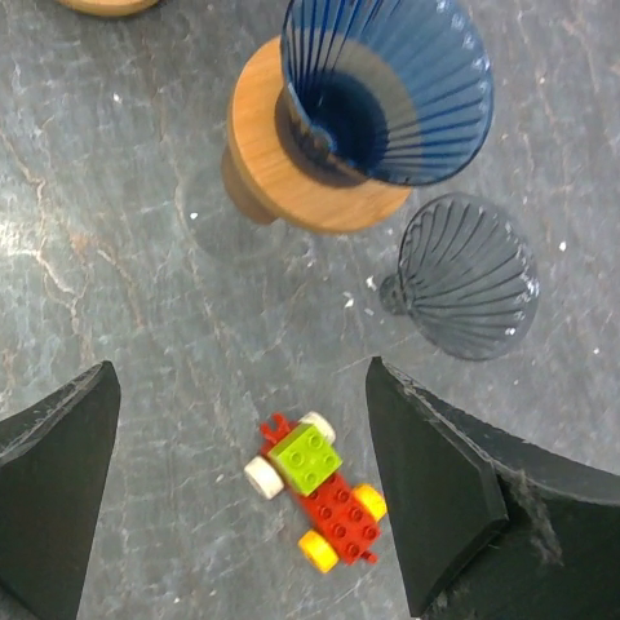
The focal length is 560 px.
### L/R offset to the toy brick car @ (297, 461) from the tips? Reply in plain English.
Seen from the wrist camera, the toy brick car @ (297, 461) is offset from the fingertips by 3.2 centimeters to the right.

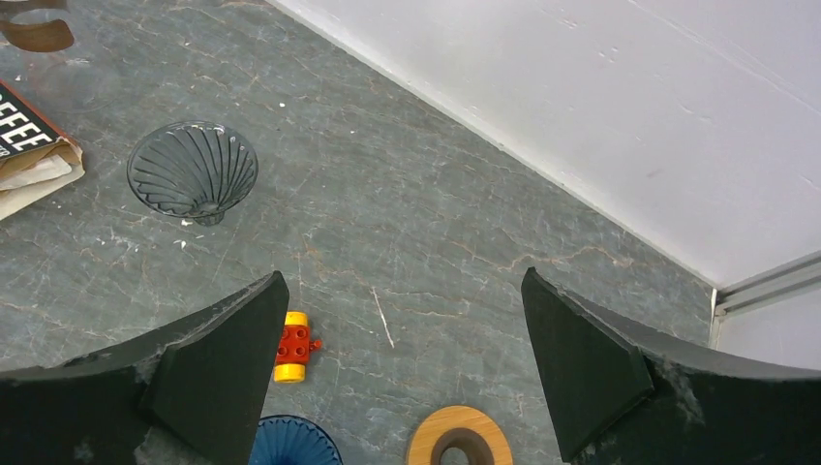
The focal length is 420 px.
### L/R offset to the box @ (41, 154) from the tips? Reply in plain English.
Seen from the wrist camera, the box @ (41, 154) is offset from the fingertips by 34.0 centimeters to the left.

